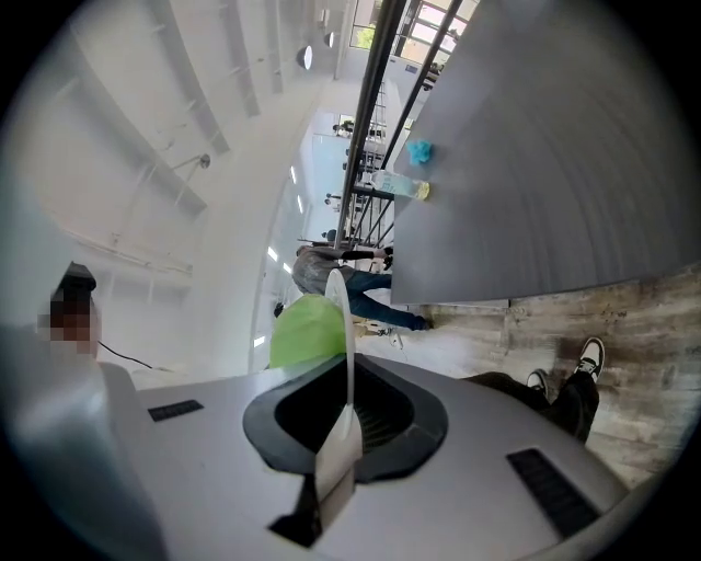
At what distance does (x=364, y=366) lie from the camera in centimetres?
8.7

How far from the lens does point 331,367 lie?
0.085m

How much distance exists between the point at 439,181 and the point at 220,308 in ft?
9.814

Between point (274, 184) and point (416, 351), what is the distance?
11.366 feet

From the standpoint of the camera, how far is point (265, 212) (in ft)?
8.621

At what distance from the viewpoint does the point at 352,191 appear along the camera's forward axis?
3.918ft

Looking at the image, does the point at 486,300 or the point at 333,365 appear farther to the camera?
the point at 486,300

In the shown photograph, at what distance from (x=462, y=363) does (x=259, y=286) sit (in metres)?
2.733

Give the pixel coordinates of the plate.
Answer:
(337, 287)

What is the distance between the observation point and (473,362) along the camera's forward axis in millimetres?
819

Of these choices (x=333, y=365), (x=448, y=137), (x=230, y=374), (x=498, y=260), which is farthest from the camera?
(x=230, y=374)

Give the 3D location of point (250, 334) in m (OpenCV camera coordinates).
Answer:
(-1.553, 0.903, 2.267)

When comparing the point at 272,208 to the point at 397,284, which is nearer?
the point at 397,284

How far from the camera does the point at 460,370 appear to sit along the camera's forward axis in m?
0.908

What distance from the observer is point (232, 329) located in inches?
86.22

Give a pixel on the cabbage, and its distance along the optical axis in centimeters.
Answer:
(305, 328), 10.9 centimeters

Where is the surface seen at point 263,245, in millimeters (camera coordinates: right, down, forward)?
(-1440, -506, 2537)

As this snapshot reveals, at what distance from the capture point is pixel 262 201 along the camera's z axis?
2634mm

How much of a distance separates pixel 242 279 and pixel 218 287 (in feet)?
1.384
